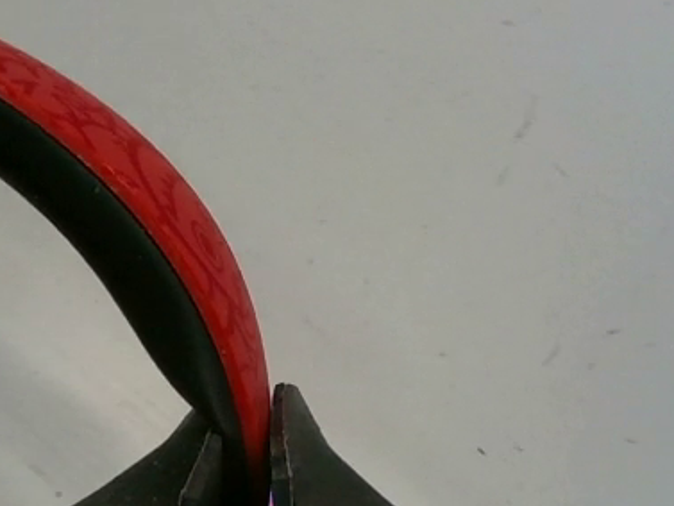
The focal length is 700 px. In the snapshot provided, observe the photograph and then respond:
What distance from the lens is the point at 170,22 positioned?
36.9cm

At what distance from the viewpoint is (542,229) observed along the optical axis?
406 millimetres

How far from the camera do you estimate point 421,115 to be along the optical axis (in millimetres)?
402

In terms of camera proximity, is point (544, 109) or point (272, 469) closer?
point (272, 469)

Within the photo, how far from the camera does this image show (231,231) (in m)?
0.343

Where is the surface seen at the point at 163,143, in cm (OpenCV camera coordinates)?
(-8.6, -5.3, 34.6)

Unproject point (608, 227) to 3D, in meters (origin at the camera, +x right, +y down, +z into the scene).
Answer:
(0.157, -0.014, 0.422)

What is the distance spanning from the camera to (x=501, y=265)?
389 millimetres

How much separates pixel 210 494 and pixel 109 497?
15 mm

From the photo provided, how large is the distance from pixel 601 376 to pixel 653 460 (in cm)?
5.3

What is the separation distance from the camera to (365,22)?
41.0 centimetres

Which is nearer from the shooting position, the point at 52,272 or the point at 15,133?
the point at 15,133

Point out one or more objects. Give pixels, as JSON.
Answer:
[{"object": "band", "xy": [72, 118]}]

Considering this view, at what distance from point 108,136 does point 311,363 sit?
0.233 m

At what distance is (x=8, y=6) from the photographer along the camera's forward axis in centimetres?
34.2

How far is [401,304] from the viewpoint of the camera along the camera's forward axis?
0.362 metres

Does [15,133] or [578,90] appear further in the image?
[578,90]

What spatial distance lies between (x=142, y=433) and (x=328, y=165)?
166mm
